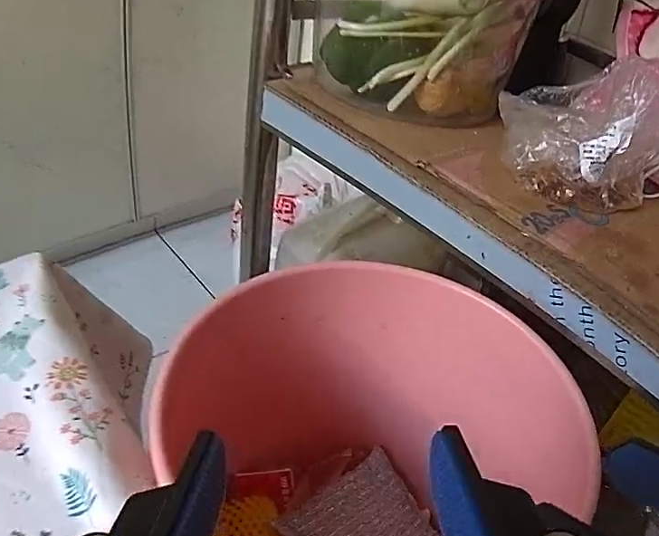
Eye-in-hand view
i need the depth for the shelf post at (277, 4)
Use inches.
19.3
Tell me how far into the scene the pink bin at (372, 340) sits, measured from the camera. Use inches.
14.2
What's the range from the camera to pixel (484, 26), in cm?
41.5
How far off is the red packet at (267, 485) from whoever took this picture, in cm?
36.4
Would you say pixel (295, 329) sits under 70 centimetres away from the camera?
Yep.
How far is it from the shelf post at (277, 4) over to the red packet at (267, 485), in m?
0.421
